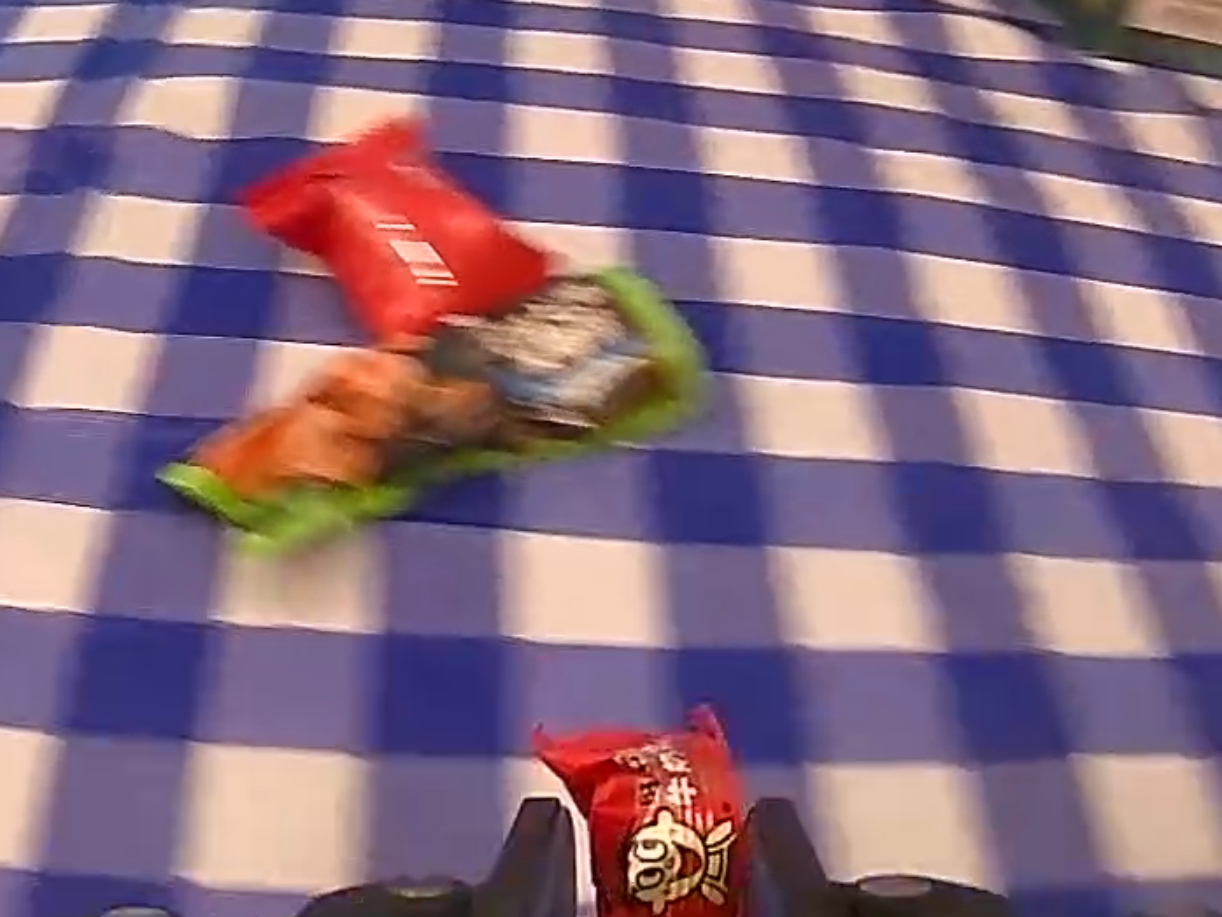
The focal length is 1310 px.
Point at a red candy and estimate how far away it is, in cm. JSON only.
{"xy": [412, 251], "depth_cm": 29.0}
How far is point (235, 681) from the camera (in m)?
0.229
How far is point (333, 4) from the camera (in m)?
0.408
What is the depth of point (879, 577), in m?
0.275
